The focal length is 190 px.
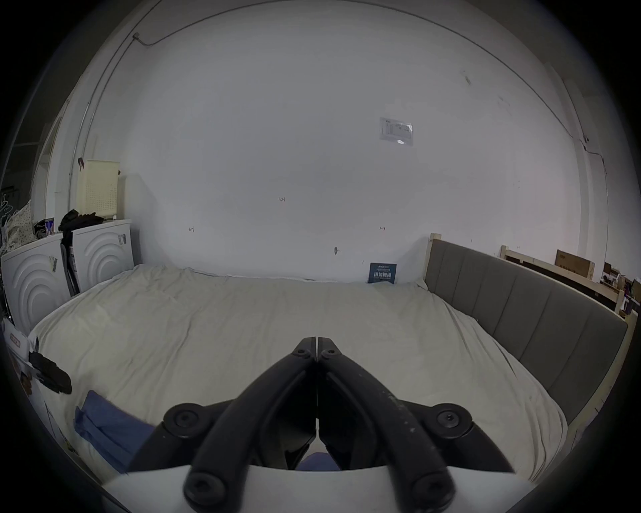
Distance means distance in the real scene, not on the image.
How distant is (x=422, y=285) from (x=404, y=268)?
0.571 feet

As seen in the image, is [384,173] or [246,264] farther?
[246,264]

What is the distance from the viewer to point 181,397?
26.8cm

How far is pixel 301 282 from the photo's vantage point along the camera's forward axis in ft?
3.474

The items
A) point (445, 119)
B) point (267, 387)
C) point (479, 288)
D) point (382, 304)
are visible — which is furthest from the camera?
point (445, 119)

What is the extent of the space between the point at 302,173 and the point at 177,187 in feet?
2.992

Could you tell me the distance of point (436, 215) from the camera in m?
1.086

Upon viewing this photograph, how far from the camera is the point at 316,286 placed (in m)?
1.008

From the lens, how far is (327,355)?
0.085 meters

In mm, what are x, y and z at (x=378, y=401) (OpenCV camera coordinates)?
(20, 50, 51)

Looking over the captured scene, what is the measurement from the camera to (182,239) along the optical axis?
1.113 m

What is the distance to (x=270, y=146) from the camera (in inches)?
39.05

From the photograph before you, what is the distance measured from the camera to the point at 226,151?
989mm

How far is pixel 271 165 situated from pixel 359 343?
3.368 feet

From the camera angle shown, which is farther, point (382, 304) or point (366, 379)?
point (382, 304)

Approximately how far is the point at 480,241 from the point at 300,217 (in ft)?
4.425

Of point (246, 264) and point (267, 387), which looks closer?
point (267, 387)

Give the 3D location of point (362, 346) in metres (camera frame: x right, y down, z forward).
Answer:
(0.129, 0.275, 0.534)

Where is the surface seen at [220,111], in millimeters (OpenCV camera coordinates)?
(-679, -984, 913)

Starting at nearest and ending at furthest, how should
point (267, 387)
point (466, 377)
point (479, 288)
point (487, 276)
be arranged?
point (267, 387)
point (466, 377)
point (487, 276)
point (479, 288)

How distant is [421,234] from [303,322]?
0.933 metres

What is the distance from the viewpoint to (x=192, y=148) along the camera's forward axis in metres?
0.970

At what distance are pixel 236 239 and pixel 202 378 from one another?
35.73 inches
